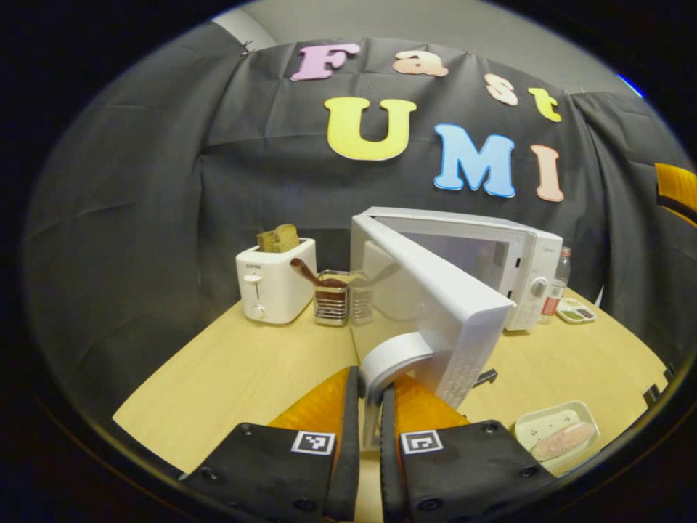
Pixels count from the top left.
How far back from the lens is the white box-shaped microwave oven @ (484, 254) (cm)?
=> 49.5
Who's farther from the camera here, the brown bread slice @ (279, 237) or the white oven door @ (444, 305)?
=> brown bread slice
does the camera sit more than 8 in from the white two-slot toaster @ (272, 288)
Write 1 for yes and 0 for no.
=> 1
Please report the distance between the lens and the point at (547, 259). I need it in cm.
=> 36.0
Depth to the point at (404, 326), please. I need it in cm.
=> 15.3
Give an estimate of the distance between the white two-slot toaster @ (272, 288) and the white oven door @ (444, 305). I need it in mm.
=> 420
